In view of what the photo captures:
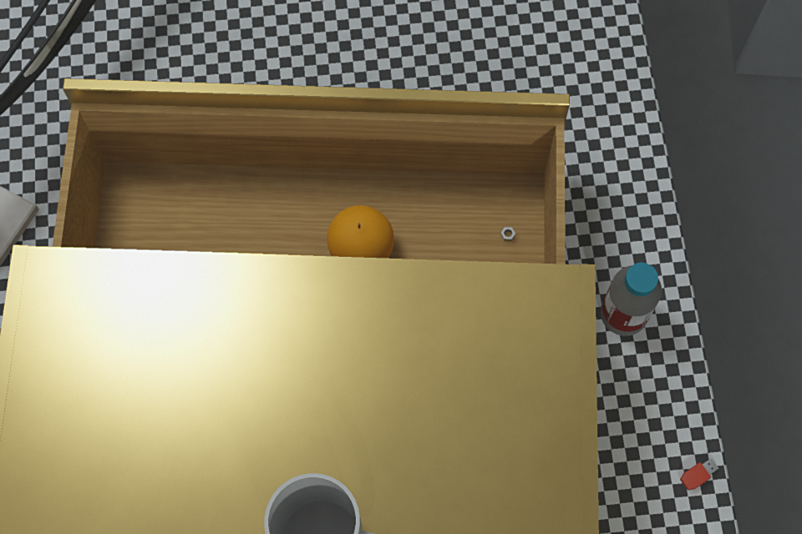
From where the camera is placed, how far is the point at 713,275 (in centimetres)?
219.9

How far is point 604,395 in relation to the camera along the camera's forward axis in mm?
1320

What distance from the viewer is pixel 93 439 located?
1.124m

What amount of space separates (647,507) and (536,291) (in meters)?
0.269

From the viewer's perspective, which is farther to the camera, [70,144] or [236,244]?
[236,244]

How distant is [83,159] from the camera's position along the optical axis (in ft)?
4.278

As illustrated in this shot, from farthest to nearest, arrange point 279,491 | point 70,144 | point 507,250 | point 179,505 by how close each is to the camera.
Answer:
point 507,250 → point 70,144 → point 179,505 → point 279,491

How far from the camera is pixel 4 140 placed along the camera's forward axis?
55.87 inches

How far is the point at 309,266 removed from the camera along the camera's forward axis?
1177mm

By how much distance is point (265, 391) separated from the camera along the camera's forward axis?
113.8 centimetres

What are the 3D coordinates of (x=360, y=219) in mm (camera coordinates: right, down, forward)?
(-40, -47, 1301)

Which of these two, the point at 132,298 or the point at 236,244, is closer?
the point at 132,298

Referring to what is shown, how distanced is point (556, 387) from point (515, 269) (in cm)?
11.4

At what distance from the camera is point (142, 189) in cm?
138.1

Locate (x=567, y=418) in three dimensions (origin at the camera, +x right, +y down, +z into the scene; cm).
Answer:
(14.3, 13.0, 112.8)

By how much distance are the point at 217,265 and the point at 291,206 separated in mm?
212

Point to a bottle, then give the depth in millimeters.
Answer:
(631, 299), 1259 millimeters

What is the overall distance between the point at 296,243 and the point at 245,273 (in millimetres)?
190
